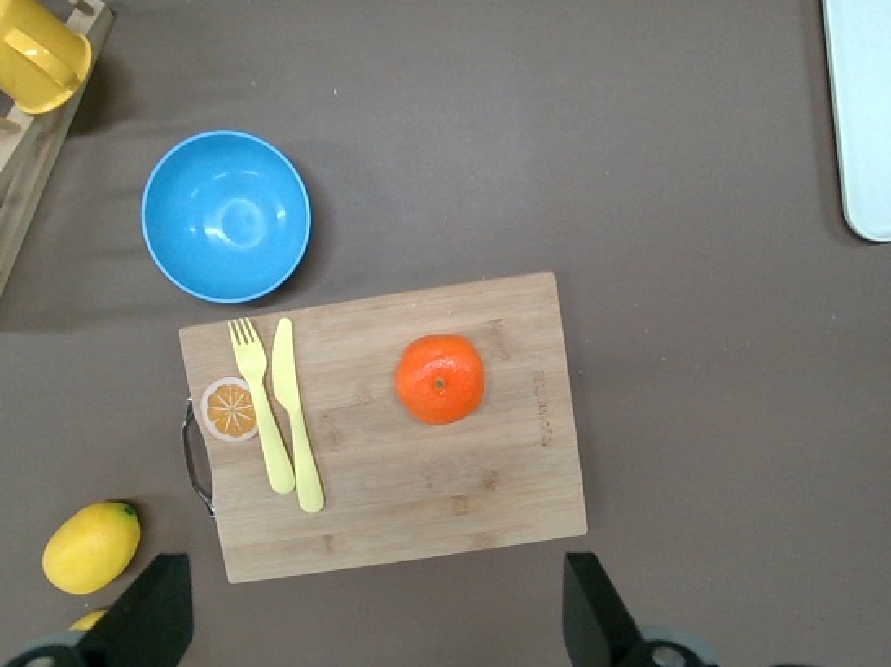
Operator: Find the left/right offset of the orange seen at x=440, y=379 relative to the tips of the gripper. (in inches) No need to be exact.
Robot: For the orange seen at x=440, y=379: 1 inch right.
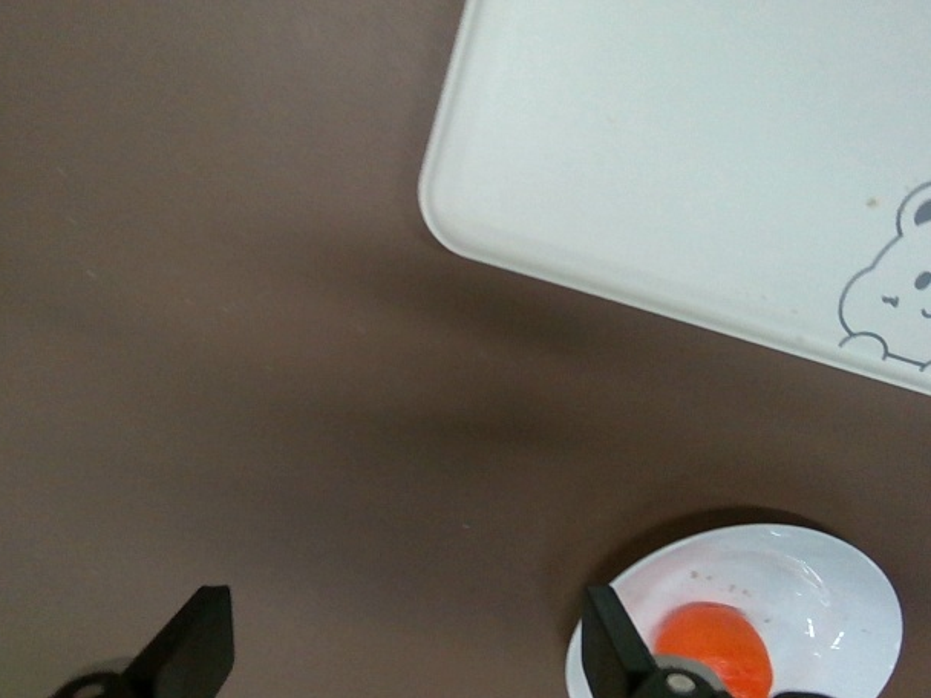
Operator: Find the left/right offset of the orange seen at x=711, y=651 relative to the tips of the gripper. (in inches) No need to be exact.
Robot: For the orange seen at x=711, y=651: 7 inches right.
